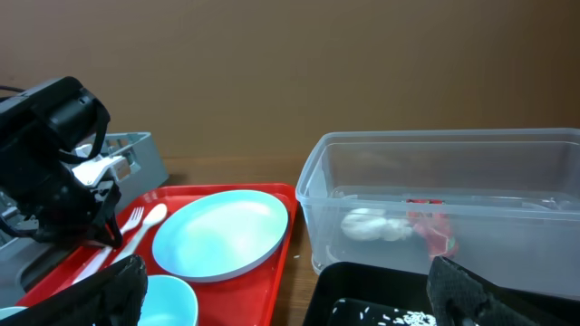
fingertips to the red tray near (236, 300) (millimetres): 247
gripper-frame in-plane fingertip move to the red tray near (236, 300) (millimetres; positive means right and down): [-54, 190]
